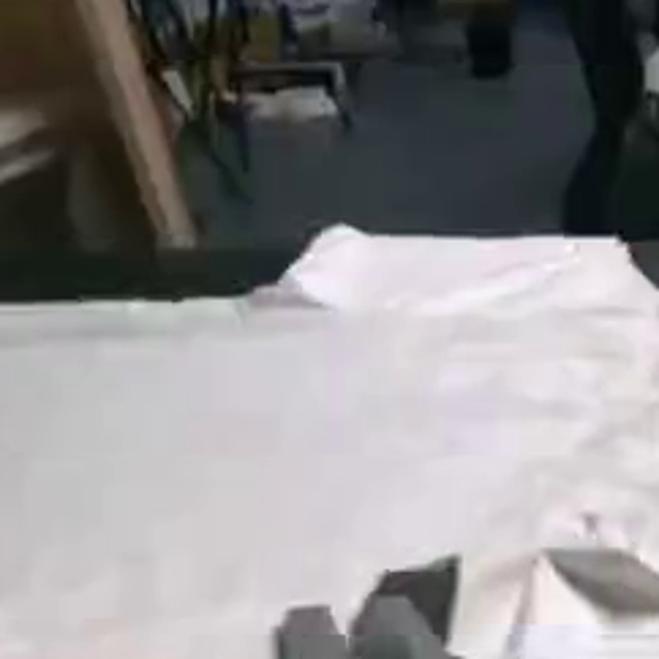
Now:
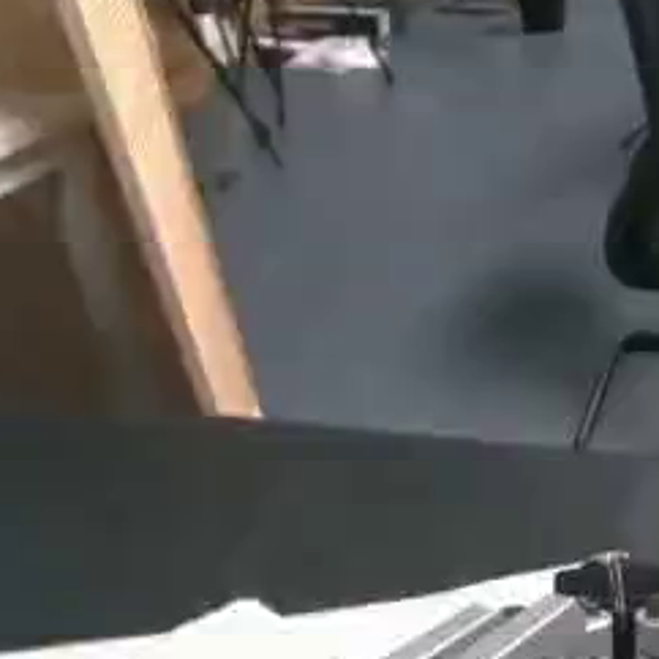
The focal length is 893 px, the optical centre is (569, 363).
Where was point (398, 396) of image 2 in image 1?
hidden
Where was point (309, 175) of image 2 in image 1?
[276, 213]
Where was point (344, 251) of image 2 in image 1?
hidden
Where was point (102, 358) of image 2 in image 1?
hidden
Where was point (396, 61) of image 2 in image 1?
[353, 108]
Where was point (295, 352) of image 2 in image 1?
hidden
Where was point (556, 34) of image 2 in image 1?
[505, 77]
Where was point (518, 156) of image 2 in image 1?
[476, 184]
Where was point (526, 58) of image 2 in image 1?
[478, 100]
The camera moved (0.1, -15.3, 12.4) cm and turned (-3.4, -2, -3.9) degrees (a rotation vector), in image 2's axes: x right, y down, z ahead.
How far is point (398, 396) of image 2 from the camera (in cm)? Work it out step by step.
Same point in image 1: hidden, so can't triangulate
Estimated depth ≈ 199.3 cm
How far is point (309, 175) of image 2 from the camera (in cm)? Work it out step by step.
Same point in image 1: (276, 213)
Lens distortion: small
With the camera's turn undone = (276, 213) rotated by (3.4, 2, 3.9) degrees = (319, 141)
Parallax in y = 141 - 175 = -34 px
Pixels from centre = 141 - 363 = -222 px
Depth = (focal length × move down - pixels from centre × move ahead) / parallax = (893 × (-15.3) - (-222) × 12.4) / (-34) = (-13662.9 - (-2752.8)) / (-34) = -10910.1 / (-34) = 320.9 cm
